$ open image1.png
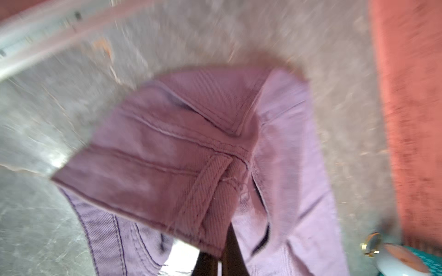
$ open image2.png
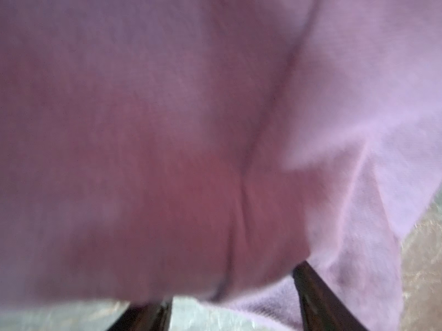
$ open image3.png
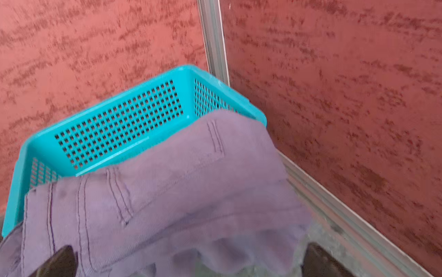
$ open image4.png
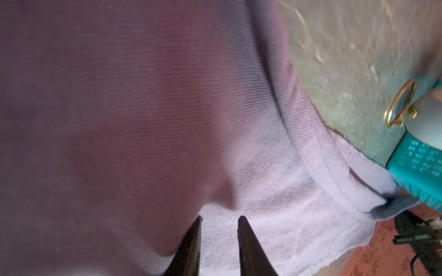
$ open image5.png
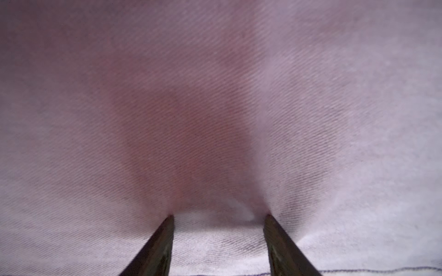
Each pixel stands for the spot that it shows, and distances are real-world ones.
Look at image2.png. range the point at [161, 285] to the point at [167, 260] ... 0.9 centimetres
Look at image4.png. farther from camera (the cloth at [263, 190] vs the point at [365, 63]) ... the point at [365, 63]
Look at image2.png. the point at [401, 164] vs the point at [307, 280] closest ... the point at [307, 280]
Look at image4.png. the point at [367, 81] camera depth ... 15.6 centimetres
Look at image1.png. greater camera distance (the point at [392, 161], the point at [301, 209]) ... the point at [392, 161]
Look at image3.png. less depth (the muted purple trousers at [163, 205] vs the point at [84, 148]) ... the muted purple trousers at [163, 205]
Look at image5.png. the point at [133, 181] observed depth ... 8.2 centimetres
